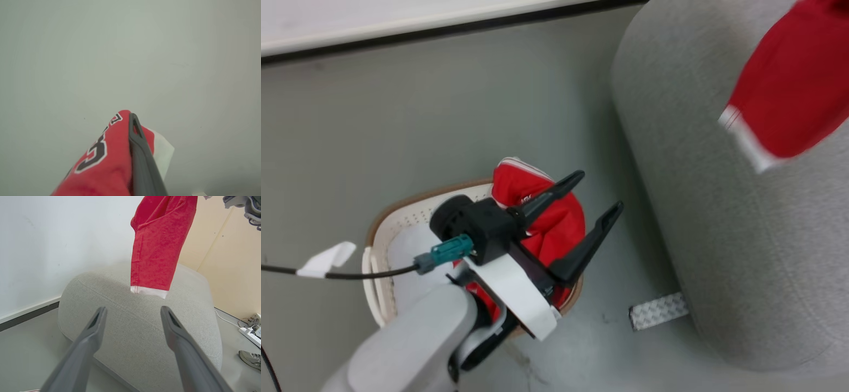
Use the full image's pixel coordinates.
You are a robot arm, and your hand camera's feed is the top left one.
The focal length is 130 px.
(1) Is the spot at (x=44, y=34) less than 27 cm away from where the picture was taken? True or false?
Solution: false
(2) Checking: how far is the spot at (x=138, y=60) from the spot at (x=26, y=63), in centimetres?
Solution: 36.0 cm
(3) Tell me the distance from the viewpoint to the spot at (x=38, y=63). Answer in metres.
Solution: 0.430 m
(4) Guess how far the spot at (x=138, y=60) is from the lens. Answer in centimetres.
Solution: 45.0 cm
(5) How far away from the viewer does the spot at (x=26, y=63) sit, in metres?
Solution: 0.428 m
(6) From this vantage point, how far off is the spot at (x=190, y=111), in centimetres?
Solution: 49.3 cm
